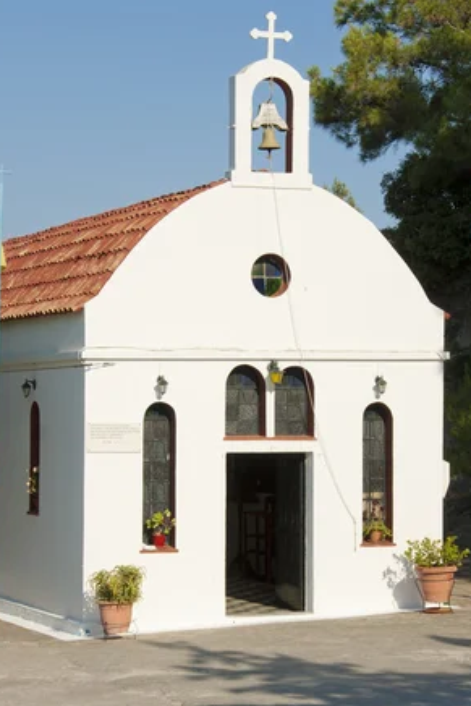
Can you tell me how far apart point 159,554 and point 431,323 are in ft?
17.7

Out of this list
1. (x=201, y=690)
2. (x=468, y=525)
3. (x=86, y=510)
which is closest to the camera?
(x=201, y=690)

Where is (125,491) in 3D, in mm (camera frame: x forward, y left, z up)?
(19623, 1456, -1831)

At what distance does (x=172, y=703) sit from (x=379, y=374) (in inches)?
304

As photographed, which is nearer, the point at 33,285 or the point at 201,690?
the point at 201,690

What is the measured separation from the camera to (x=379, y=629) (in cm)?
1955

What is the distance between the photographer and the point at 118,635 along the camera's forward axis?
19.1m

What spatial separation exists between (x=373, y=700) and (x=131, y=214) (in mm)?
9611

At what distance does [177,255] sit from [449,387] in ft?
63.3

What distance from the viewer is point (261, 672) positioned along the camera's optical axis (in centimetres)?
1645

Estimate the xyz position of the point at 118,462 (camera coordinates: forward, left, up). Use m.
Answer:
(19.61, 1.54, -1.44)

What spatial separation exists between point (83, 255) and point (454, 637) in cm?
772

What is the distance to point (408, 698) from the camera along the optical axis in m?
14.9

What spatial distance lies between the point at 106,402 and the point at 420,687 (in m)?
6.18

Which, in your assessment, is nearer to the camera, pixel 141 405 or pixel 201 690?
pixel 201 690

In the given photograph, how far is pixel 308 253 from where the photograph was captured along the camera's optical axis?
21.0 metres

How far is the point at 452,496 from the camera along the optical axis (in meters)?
36.9

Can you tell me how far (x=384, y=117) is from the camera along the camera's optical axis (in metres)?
39.0

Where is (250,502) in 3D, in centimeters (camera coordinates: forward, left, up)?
(2519, -25, -254)

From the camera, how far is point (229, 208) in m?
20.6

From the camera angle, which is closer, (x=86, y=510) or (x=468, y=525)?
(x=86, y=510)

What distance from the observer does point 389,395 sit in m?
21.4

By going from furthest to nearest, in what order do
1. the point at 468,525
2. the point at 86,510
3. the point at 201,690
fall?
the point at 468,525 > the point at 86,510 > the point at 201,690
